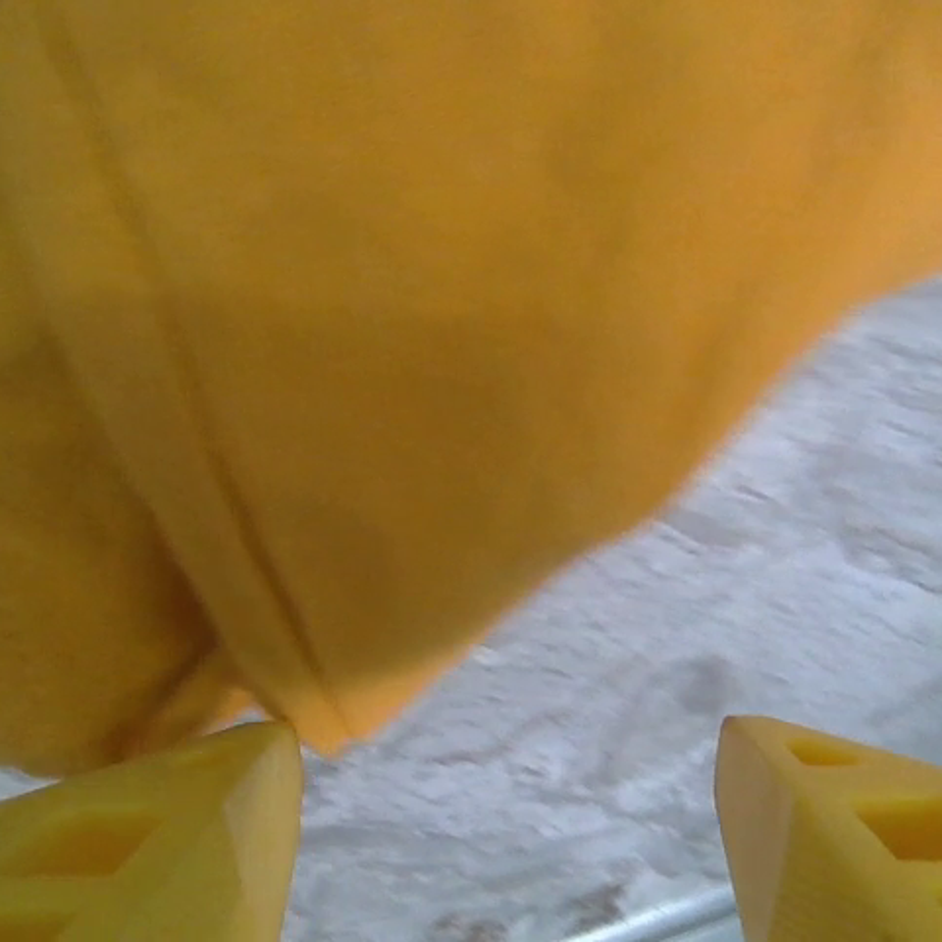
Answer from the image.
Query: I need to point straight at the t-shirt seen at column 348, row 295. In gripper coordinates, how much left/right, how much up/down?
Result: Left 1.6 cm, then up 5.5 cm
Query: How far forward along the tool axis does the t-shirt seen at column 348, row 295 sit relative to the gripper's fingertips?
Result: Roughly 0.8 cm
